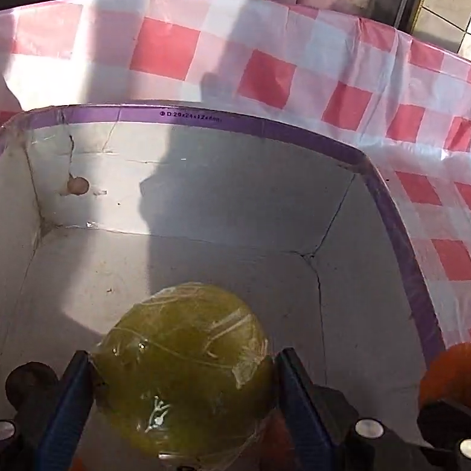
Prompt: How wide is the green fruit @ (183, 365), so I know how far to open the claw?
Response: approx. 5.3 cm

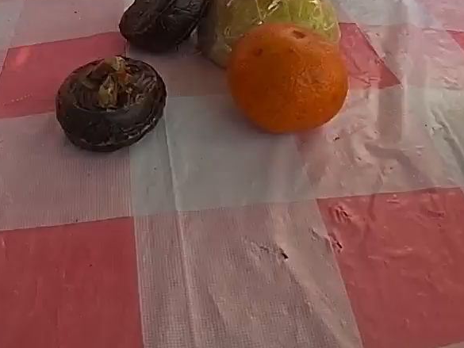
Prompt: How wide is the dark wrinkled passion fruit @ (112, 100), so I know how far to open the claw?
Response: approx. 3.7 cm

